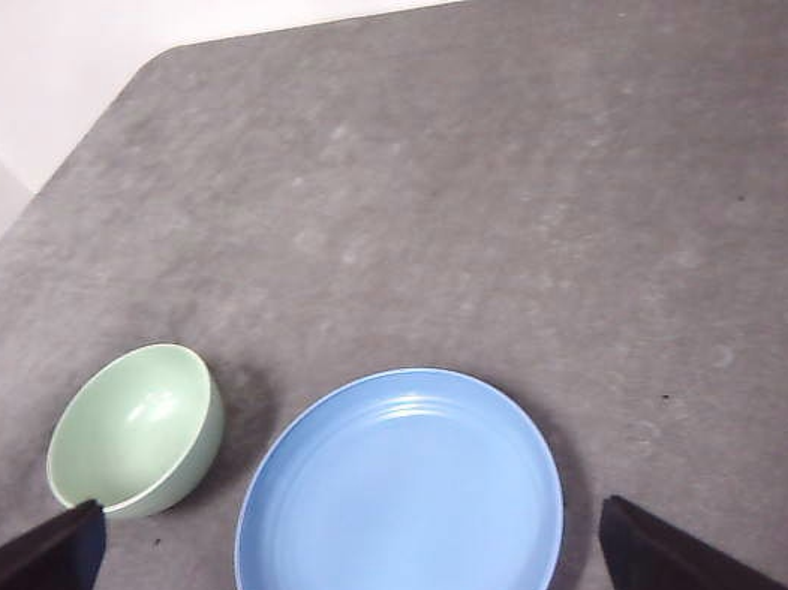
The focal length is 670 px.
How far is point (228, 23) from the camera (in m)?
0.923
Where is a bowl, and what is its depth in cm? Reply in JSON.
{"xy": [138, 429], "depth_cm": 55.3}
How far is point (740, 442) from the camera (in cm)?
36.4
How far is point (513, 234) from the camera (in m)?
0.516
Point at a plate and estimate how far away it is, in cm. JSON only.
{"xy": [400, 533], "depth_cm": 40.5}
